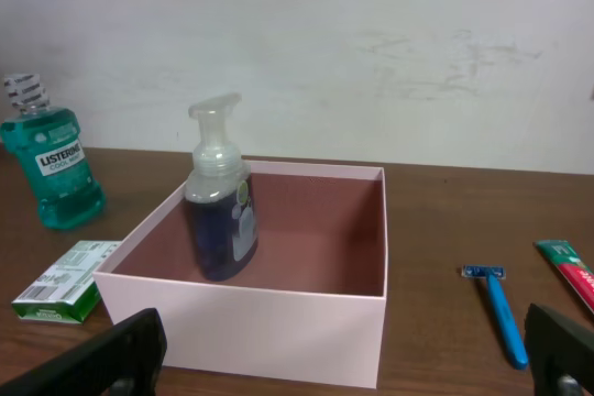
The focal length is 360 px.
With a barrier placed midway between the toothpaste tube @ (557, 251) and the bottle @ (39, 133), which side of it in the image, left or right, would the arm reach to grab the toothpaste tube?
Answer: right
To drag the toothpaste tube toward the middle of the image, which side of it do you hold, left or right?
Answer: left
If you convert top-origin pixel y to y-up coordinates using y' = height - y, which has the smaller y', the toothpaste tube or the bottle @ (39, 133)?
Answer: the toothpaste tube
